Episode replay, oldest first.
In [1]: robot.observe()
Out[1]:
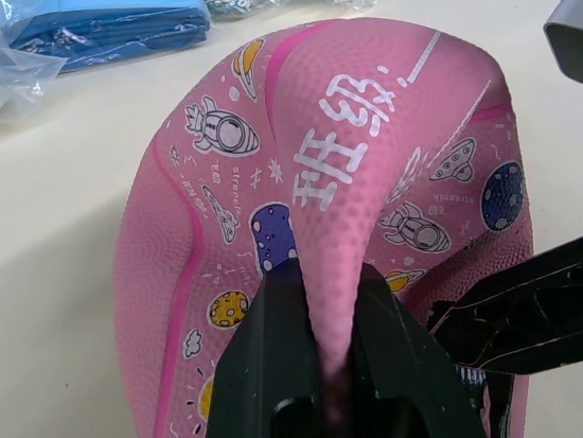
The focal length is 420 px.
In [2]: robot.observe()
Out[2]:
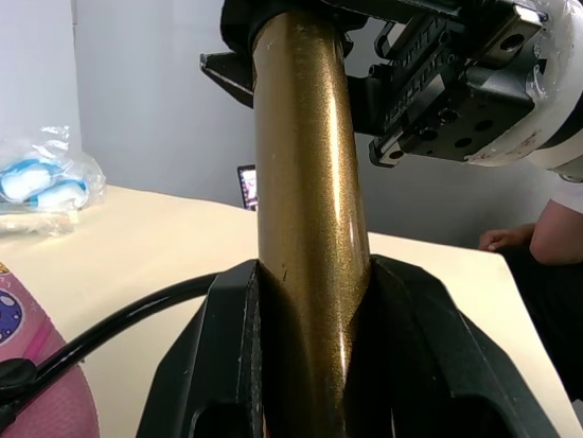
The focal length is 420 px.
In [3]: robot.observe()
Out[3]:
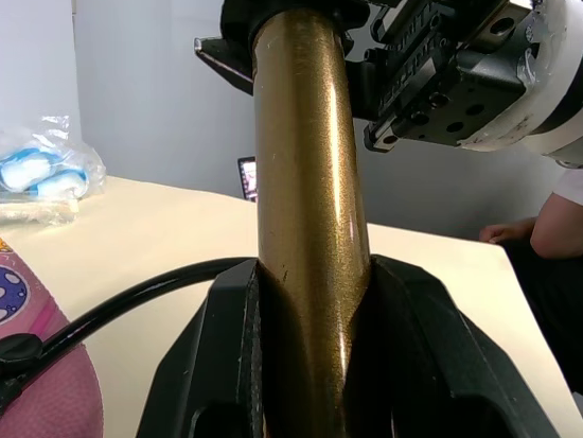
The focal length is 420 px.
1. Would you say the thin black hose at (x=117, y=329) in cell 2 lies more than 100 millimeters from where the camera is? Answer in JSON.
{"answer": true}
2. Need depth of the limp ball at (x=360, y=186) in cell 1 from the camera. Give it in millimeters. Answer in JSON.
{"answer_mm": 66}
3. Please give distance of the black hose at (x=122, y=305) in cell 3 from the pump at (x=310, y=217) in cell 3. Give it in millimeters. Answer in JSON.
{"answer_mm": 102}
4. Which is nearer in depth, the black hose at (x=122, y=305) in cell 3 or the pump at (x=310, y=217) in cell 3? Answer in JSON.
{"answer": "pump"}
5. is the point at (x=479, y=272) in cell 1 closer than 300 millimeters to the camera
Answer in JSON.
{"answer": true}
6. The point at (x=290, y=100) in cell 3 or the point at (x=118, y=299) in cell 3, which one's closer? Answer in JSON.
{"answer": "point at (x=290, y=100) in cell 3"}
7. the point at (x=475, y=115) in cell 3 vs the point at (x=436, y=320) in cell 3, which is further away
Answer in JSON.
{"answer": "point at (x=475, y=115) in cell 3"}
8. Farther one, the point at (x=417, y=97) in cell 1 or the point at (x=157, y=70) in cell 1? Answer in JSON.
{"answer": "point at (x=157, y=70) in cell 1"}
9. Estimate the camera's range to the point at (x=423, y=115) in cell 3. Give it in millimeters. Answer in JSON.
{"answer_mm": 150}
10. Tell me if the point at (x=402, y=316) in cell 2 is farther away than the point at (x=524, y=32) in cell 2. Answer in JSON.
{"answer": false}
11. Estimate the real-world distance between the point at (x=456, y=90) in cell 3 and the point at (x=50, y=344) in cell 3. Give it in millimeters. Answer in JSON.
{"answer_mm": 159}
